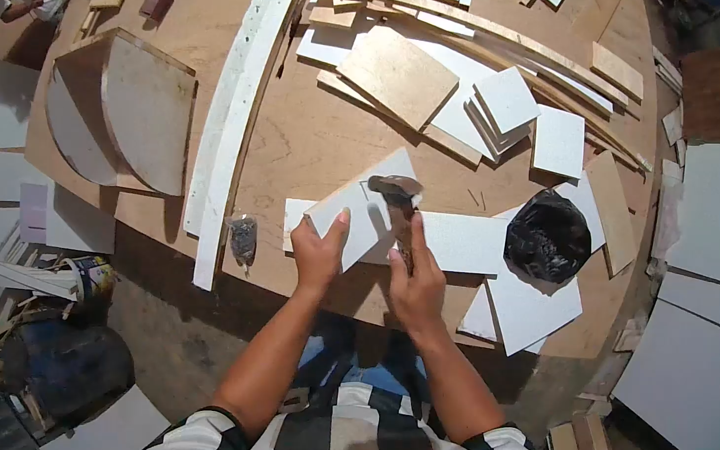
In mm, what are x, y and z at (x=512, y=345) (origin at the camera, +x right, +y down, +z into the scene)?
(340, 277, 581)

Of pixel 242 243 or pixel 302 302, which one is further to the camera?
pixel 242 243

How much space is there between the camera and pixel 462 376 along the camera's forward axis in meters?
0.374

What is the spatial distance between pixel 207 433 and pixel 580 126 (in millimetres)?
855

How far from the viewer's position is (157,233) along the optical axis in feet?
2.233

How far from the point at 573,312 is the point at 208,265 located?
0.860 metres

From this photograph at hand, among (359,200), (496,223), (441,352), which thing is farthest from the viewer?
(496,223)

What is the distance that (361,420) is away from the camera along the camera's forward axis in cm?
36.2

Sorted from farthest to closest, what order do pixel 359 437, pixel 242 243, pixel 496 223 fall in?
pixel 242 243 > pixel 496 223 > pixel 359 437

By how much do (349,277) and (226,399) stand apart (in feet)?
1.417

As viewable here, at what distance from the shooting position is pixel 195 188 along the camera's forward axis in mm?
640

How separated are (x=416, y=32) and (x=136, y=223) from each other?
0.861 m

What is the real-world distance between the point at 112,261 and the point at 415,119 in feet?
6.902

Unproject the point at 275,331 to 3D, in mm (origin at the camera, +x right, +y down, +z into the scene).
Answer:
(-115, 148, 389)

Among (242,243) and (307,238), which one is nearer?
(307,238)

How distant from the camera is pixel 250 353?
38.0cm

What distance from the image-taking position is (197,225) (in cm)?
63.9

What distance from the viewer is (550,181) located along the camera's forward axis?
0.564 m

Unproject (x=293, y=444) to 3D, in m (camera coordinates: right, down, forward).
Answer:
(-0.074, 0.261, 0.281)

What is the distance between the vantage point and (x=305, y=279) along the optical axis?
1.379 feet

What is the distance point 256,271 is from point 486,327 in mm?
537

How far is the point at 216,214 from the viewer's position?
618 millimetres
